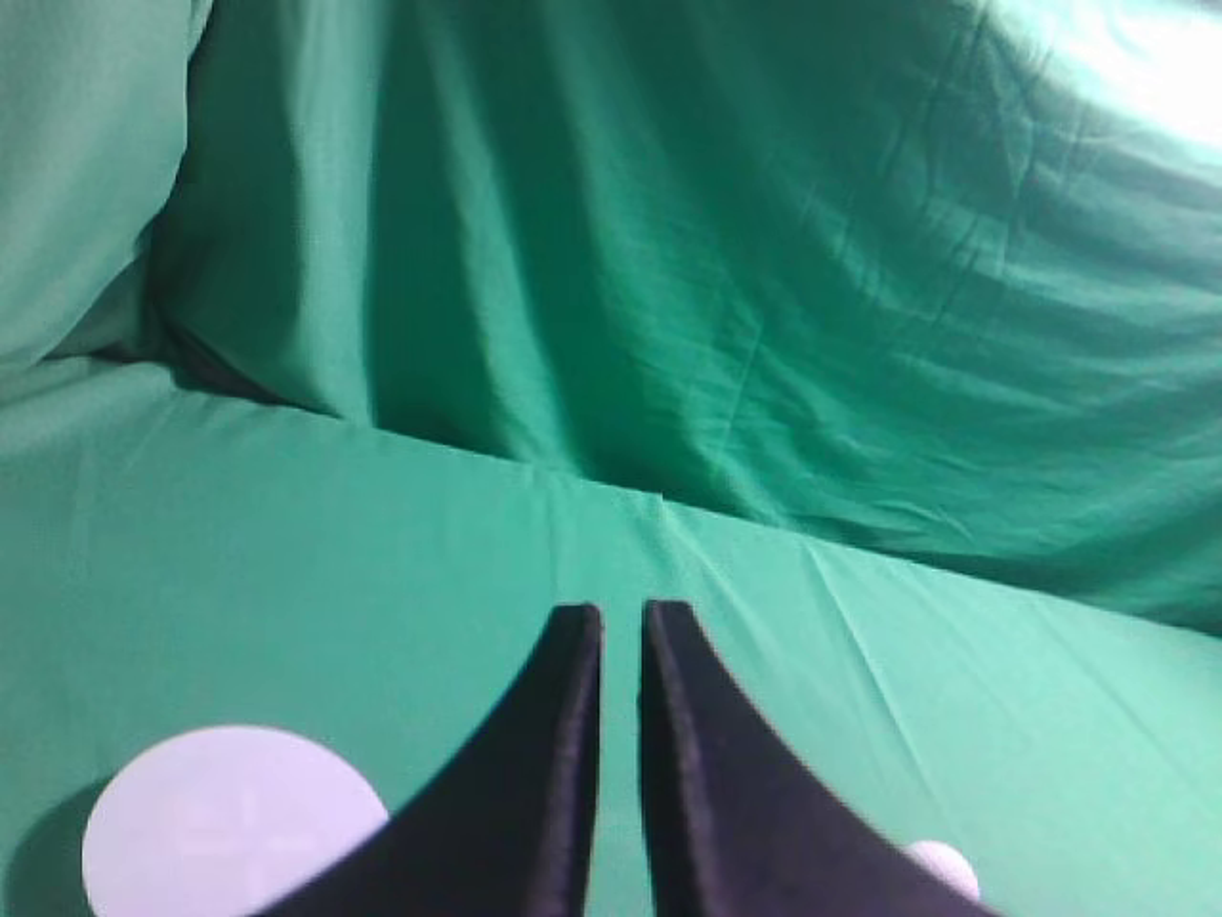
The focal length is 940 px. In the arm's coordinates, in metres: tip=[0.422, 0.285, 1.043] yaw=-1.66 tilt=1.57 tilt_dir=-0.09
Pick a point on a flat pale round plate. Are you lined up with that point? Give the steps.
Flat pale round plate: at (226, 822)
Going straight down, the gripper lands: below the picture
Error right in the picture ~ -0.081 m
Error up in the picture ~ 0.190 m
Picture right, in the arm's axes = (cos(yaw), sin(yaw)) = (cos(-1.66), sin(-1.66)) = (-0.089, -0.996)
Picture up, in the arm's axes = (-sin(yaw), cos(yaw)) = (0.996, -0.089)
Move = error right * picture right + error up * picture up = -0.081 * (-0.089, -0.996) + 0.190 * (0.996, -0.089) = (0.196, 0.064) m
Target = tip + move = (0.422, 0.285) + (0.196, 0.064) = (0.618, 0.349) m
Length of the move = sqrt(0.196**2 + 0.064**2) = 0.206 m
Lined up (within 0.02 m)? 0.206 >= 0.02, so no
